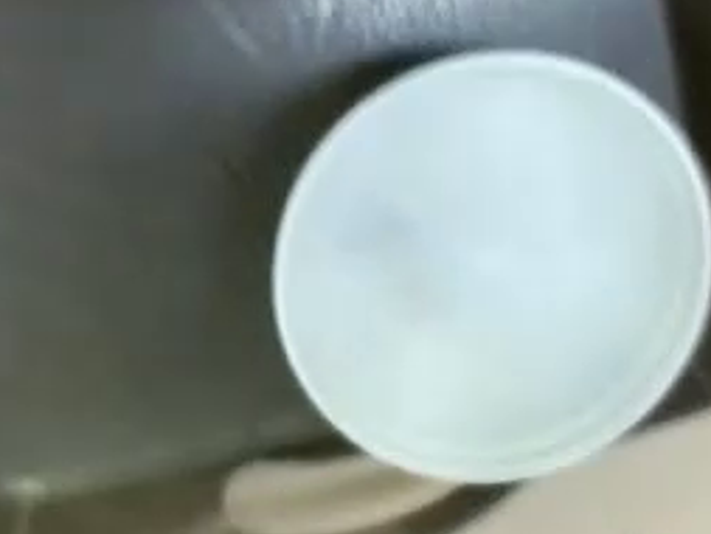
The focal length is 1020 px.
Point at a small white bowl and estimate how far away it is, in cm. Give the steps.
Location: (406, 288)
Edge pixels: (496, 51), (496, 482)
Apparent size = 482 - 51 = 431 px
Physical size: about 12.4 cm
Depth = focal length * physical size / apparent size = 1020 * 12.4 / 431 = 29.3 cm
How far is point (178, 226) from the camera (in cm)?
30.2
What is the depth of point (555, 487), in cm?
34.8
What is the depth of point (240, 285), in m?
0.31
